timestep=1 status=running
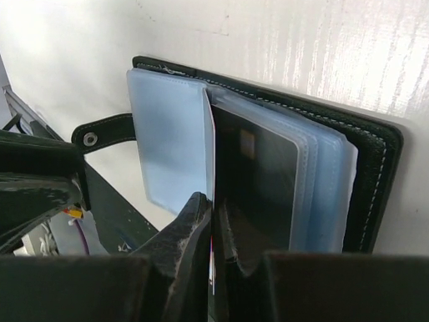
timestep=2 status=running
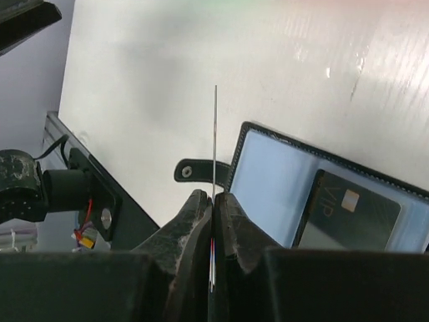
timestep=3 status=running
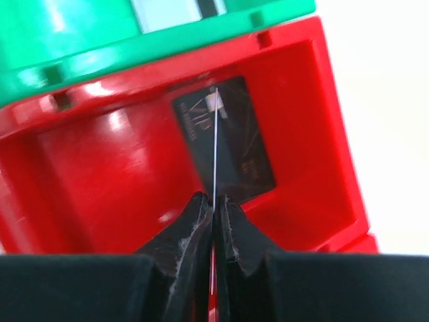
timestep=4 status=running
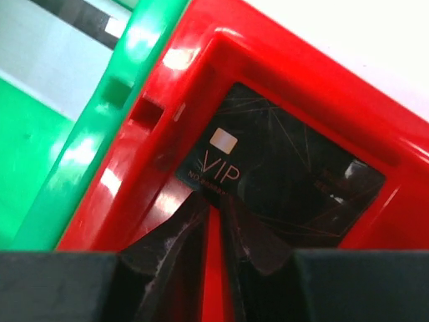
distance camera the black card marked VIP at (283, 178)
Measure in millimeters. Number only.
152
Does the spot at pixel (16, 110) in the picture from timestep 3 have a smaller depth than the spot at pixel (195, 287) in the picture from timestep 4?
no
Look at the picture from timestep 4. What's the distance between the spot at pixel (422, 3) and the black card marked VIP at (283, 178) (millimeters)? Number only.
105
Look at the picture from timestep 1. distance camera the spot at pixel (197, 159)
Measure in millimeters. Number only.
178
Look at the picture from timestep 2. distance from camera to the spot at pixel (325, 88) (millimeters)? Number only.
214
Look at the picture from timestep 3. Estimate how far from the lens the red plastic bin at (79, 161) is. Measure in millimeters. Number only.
195
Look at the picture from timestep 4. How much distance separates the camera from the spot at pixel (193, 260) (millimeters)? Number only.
89
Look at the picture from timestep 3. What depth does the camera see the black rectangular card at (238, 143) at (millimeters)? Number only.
231
